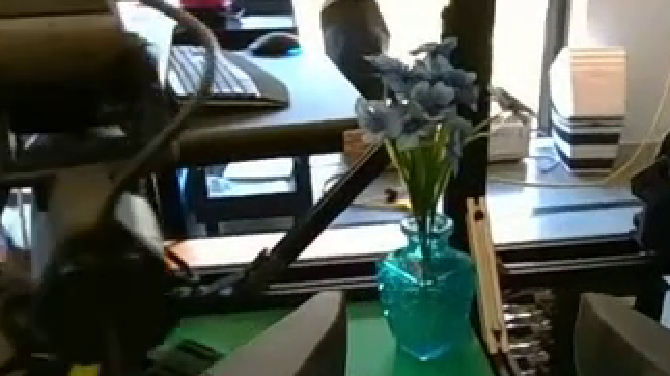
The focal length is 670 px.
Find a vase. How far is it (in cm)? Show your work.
Position in the image: (426, 273)
Edges: (381, 294), (474, 282)
Size in pixels = √((474 − 381)² + (294 − 282)²) = 94 px
True size ≈ 8.3 cm
Depth = focal length × true size ÷ size in pixels = 670 × 8.3 ÷ 94 = 59.2 cm
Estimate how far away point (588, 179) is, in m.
3.29
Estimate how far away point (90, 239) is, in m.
0.28
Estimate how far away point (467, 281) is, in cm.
59.8
